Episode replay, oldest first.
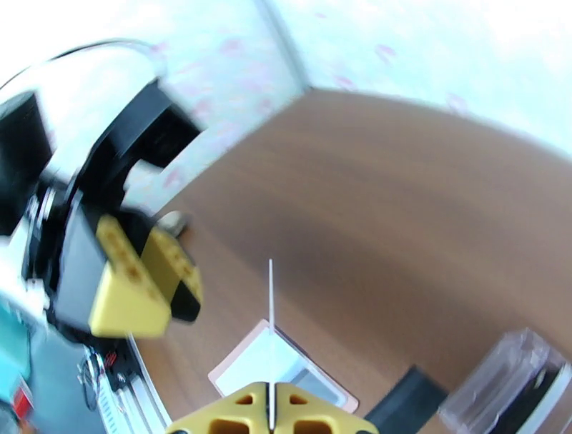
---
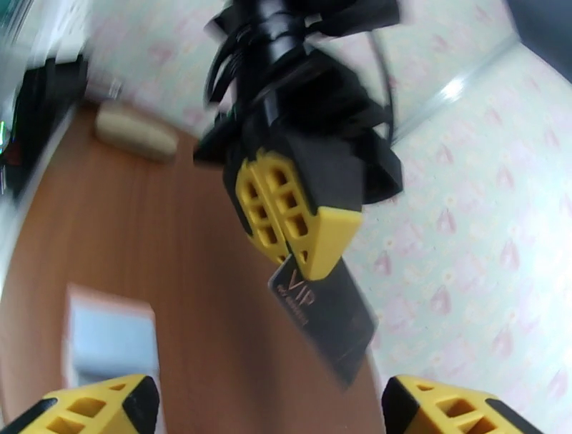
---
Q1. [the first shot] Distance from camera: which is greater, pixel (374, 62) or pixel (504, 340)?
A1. pixel (374, 62)

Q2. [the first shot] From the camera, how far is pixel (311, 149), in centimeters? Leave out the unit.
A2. 55.6

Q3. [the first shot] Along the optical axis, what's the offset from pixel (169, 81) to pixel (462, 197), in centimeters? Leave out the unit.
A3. -24.6

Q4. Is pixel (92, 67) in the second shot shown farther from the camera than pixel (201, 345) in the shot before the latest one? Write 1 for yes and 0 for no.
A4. 1

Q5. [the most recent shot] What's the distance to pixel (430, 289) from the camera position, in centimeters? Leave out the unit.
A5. 61.5

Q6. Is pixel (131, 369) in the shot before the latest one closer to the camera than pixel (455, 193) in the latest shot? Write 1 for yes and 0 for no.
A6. 1

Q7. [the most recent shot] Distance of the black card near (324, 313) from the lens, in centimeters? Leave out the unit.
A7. 14.4

